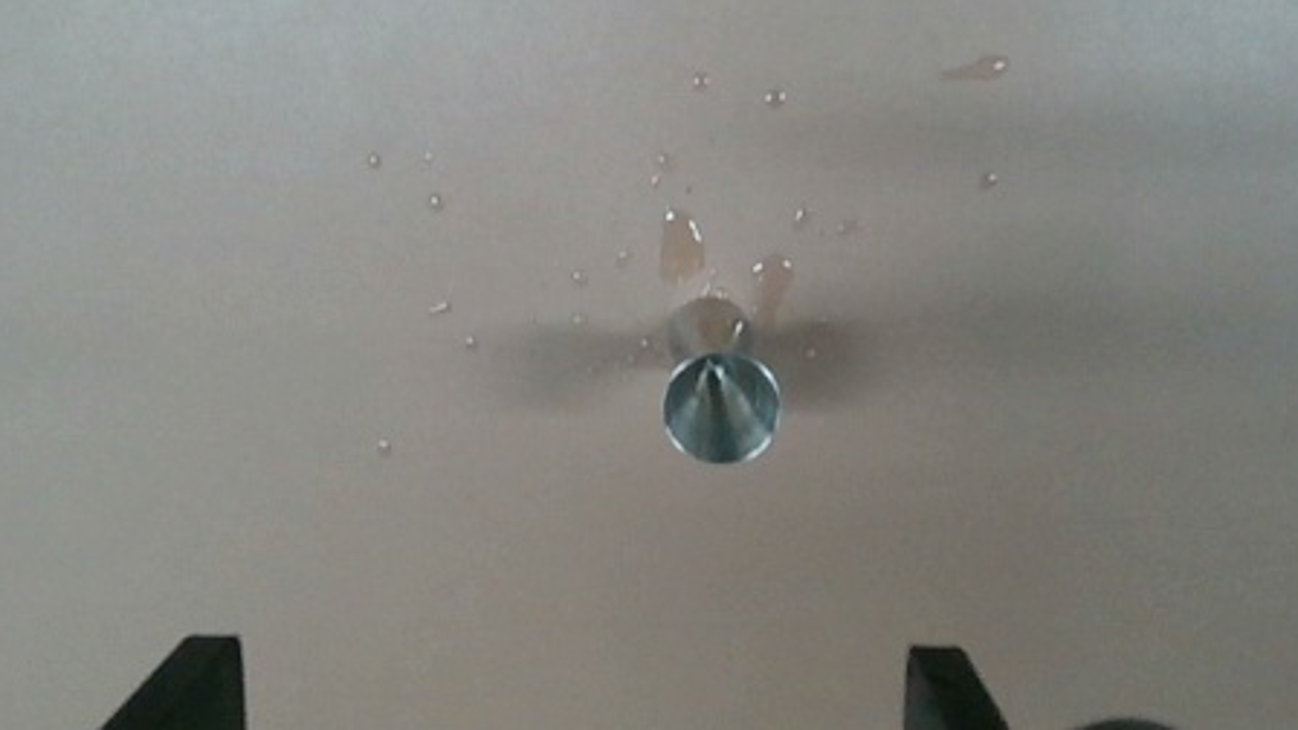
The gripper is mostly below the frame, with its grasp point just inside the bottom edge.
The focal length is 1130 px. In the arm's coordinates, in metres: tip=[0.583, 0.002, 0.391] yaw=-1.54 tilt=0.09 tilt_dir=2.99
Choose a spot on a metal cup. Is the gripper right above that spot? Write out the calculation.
Metal cup: at (717, 407)
Going straight down, the gripper lands at: (638, 262)
Gap right in the image ≈ 0.034 m
Gap up in the image ≈ -0.044 m
Image right, in the arm's axes = (cos(yaw), sin(yaw)) = (cos(-1.54), sin(-1.54)) = (0.031, -1.000)
Image up, in the arm's axes = (-sin(yaw), cos(yaw)) = (1.000, 0.031)
Move = gap right · image right + gap up · image up = 0.034 · (0.031, -1.000) + (-0.044) · (1.000, 0.031) = (-0.043, -0.035) m
Goal = tip + move = (0.583, 0.002) + (-0.043, -0.035) = (0.540, -0.033) m
Length of the move = √((-0.043)² + (-0.035)²) = 0.055 m
Lined up (within 0.02 m)? 0.055 ≥ 0.02, so no
